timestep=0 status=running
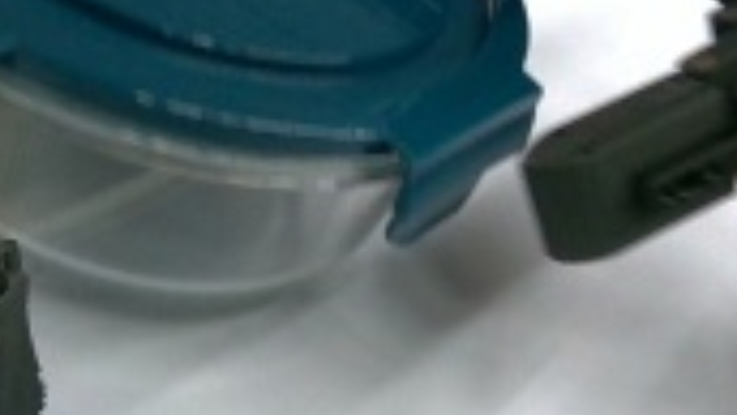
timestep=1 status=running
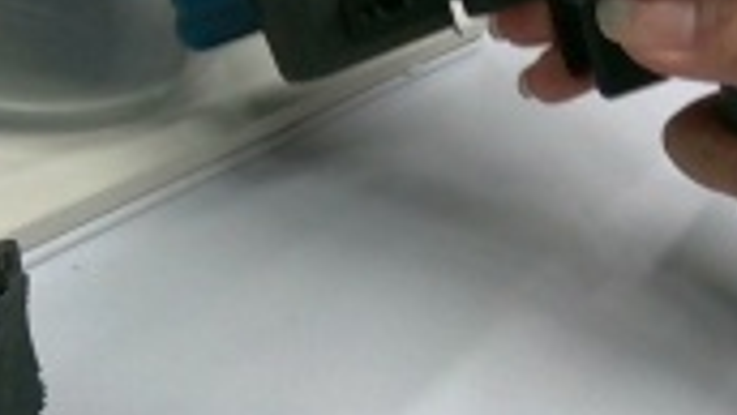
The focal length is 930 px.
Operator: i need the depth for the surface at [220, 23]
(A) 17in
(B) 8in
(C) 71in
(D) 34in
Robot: B
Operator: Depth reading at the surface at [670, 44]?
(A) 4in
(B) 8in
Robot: B
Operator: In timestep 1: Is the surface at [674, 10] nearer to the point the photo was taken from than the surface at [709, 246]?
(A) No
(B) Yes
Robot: B
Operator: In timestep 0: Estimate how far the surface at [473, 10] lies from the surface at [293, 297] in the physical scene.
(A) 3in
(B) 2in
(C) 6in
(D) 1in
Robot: A
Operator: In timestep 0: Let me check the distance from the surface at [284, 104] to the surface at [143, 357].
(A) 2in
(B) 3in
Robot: B
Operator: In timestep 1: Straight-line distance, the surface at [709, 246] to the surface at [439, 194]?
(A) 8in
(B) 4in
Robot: B
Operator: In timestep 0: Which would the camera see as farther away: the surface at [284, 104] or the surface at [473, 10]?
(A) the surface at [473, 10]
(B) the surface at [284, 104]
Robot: A
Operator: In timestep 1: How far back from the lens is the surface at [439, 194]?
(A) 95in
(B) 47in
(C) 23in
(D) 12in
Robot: D
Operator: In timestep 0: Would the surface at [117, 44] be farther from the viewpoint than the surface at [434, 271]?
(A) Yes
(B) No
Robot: B
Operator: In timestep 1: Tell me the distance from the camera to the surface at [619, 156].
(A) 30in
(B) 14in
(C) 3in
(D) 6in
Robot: B
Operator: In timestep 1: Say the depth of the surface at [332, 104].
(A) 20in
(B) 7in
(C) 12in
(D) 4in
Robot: C
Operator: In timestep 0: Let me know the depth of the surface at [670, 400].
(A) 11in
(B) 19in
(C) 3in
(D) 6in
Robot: A
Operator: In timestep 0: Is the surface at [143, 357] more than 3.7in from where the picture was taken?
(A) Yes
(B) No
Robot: A
